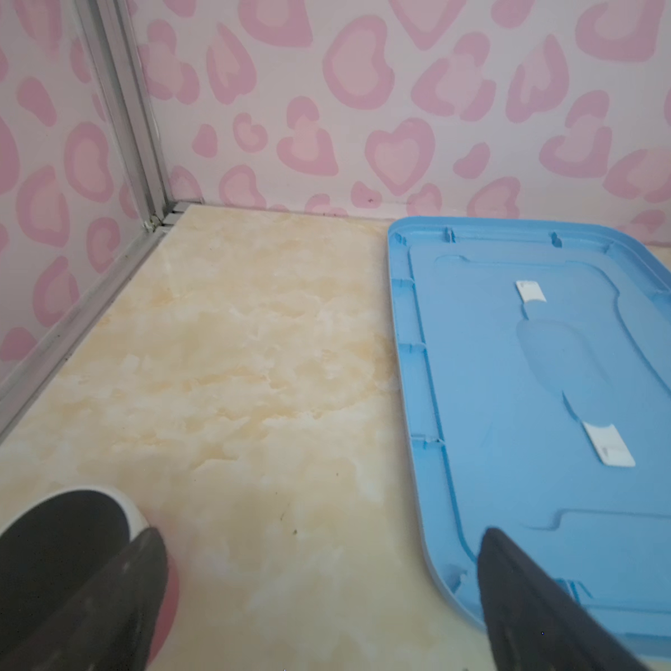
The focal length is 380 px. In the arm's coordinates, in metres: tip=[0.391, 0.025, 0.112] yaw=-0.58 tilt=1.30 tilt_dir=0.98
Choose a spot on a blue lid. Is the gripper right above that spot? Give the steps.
Blue lid: pixel (609, 407)
Where the gripper would land: (308, 647)
Gap right in the image ≈ 0.195 m
Gap up in the image ≈ 0.112 m
Image right, in the arm's axes = (cos(yaw), sin(yaw)) = (cos(-0.58), sin(-0.58)) = (0.836, -0.548)
Image up, in the arm's axes = (-sin(yaw), cos(yaw)) = (0.548, 0.836)
Move = gap right × image right + gap up × image up = 0.195 × (0.836, -0.548) + 0.112 × (0.548, 0.836) = (0.224, -0.013) m
Goal = tip + move = (0.391, 0.025) + (0.224, -0.013) = (0.615, 0.012) m
Length of the move = √(0.224² + (-0.013)²) = 0.224 m
Lined up (within 0.02 m)? 0.224 ≥ 0.02, so no
